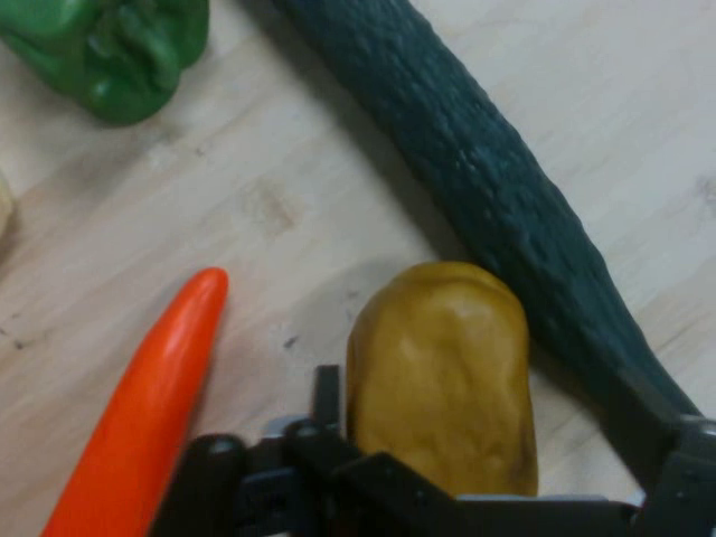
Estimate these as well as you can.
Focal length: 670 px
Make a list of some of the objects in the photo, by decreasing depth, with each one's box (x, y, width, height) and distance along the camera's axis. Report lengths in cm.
green bell pepper: [0, 0, 209, 124], 22.8 cm
orange carrot: [43, 268, 185, 269], 20.8 cm
dark green cucumber: [274, 0, 424, 414], 20.6 cm
brown potato: [347, 263, 191, 231], 18.5 cm

